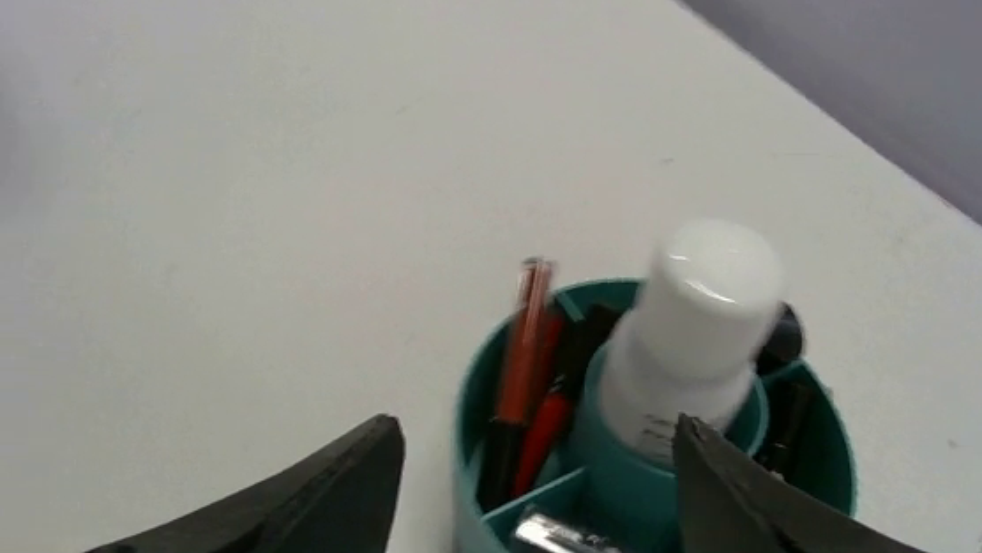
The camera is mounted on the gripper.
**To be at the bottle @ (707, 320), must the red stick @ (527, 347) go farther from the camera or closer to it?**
Closer.

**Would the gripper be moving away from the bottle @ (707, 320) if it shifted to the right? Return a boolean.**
False

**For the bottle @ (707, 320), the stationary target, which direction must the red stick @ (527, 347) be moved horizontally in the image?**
Right.

